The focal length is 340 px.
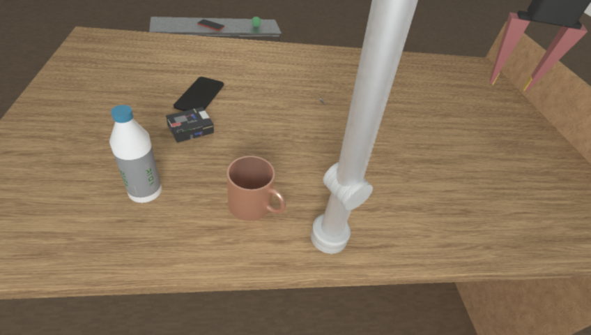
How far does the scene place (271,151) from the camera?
0.787 metres

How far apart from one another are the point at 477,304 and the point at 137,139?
138.4cm

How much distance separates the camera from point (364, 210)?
70.0 centimetres

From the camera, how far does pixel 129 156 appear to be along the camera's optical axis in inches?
21.98

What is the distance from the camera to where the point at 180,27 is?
1.877 metres

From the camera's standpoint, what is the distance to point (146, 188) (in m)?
0.621

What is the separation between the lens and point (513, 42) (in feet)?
1.838

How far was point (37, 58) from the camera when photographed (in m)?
2.256

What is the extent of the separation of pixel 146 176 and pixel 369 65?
0.444 meters

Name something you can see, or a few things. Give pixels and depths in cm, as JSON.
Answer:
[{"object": "box", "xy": [189, 124], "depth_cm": 77.2}, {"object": "mug", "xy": [251, 179], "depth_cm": 68.3}, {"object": "bottle", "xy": [134, 155], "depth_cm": 56.1}, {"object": "phone", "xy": [198, 94], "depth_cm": 89.2}]

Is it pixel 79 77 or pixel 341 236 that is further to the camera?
pixel 79 77

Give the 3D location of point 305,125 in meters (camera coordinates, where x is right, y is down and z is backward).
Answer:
(0.026, -0.109, -0.872)

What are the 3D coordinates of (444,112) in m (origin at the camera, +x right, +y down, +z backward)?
(0.441, -0.164, -0.998)

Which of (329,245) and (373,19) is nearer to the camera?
(373,19)

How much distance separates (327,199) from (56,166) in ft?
1.815

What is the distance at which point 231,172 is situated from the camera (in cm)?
63.2

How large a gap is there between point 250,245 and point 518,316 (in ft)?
3.444

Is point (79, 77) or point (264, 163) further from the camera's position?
point (79, 77)
